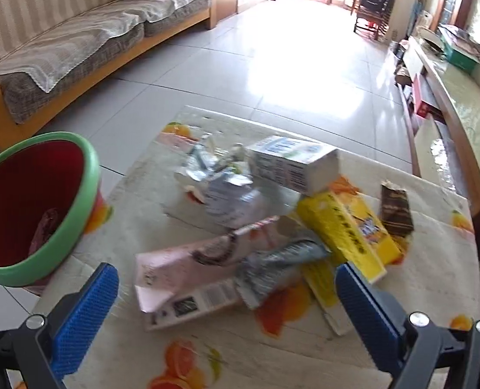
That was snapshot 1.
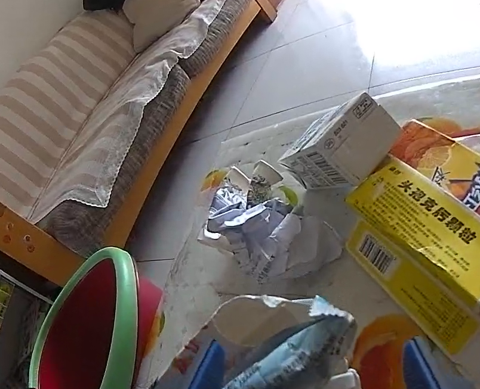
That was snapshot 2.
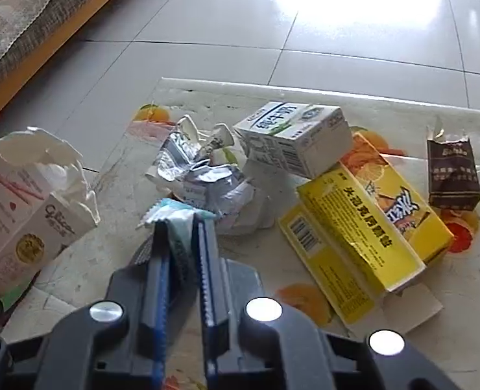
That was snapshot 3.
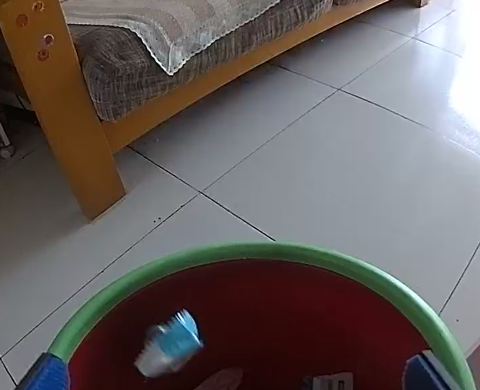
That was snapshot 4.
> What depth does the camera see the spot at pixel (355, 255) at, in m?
0.817 meters
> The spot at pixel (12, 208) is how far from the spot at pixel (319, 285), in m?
1.008 meters
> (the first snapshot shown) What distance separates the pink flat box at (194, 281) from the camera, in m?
0.220 meters
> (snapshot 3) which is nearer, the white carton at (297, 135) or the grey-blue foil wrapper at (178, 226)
The grey-blue foil wrapper
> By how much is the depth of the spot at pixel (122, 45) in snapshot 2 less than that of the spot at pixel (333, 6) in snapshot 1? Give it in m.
1.388 meters
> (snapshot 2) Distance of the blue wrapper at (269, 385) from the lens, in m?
0.105 meters
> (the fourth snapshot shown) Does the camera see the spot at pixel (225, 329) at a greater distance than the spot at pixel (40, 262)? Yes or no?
No
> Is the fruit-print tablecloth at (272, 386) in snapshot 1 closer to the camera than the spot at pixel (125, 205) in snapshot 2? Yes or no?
Yes
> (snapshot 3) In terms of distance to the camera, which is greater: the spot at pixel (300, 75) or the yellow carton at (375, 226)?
The spot at pixel (300, 75)
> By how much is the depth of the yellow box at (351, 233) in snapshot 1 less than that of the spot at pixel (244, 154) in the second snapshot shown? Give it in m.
0.171 meters
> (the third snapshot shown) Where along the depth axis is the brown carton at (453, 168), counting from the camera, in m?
0.316 meters
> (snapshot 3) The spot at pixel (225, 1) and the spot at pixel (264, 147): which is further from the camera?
The spot at pixel (225, 1)
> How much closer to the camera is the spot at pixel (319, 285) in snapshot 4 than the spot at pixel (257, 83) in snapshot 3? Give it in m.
0.878 meters
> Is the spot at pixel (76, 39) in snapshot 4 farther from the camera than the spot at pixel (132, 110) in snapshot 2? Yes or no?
No
